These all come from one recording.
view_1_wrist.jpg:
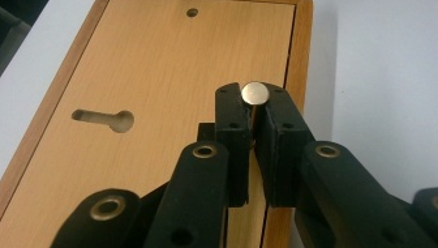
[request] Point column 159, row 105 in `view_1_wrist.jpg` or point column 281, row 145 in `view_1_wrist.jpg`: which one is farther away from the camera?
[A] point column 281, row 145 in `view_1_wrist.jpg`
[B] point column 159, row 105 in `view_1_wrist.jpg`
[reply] B
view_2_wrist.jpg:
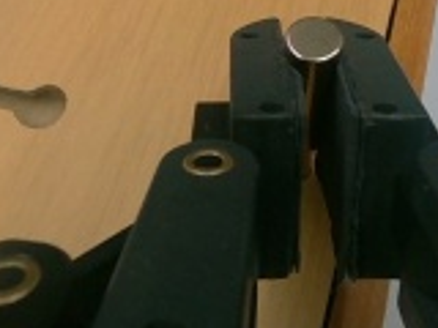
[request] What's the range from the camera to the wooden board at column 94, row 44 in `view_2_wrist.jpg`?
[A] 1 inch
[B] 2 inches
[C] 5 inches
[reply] C
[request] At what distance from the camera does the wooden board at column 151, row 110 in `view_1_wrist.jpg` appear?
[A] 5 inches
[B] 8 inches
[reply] A
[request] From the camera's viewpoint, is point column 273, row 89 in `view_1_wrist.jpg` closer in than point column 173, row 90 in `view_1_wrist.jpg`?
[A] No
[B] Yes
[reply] B
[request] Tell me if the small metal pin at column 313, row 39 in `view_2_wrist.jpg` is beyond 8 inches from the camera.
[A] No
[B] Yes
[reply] A
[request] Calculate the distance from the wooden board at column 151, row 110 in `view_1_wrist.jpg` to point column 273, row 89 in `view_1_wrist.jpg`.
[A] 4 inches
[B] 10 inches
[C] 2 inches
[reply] C
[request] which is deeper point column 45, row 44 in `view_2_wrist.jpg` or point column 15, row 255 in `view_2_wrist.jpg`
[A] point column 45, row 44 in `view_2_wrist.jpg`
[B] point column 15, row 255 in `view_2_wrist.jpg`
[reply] A
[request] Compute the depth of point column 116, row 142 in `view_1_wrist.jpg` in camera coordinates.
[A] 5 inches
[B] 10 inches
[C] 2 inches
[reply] A
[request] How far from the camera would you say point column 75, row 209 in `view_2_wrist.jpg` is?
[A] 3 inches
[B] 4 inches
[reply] B
